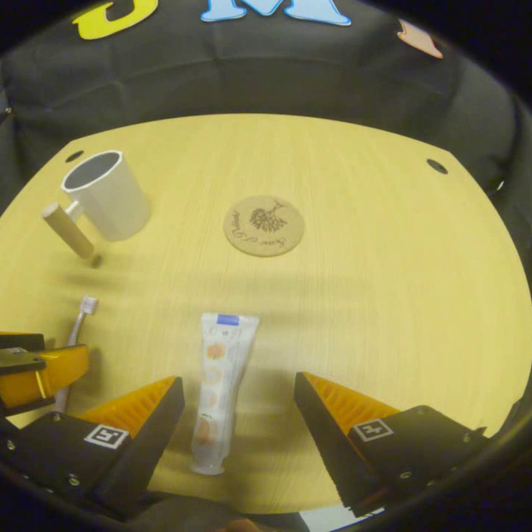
[INFO] the coaster span across: 9.1cm
[INFO] the coaster camera distance: 26.5cm
